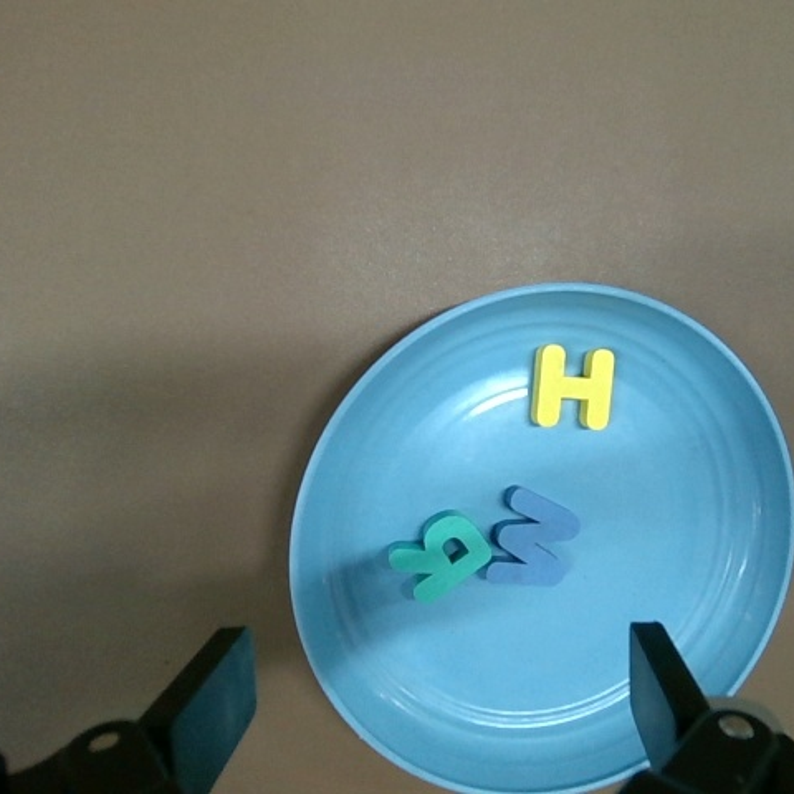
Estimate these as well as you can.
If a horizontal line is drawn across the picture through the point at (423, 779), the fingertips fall above it.
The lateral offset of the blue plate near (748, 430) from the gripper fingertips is 11.8 cm to the right.
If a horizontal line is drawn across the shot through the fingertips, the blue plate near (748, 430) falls above it.
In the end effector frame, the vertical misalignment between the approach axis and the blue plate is 3.6 cm up.
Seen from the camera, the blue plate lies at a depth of 25.9 cm.
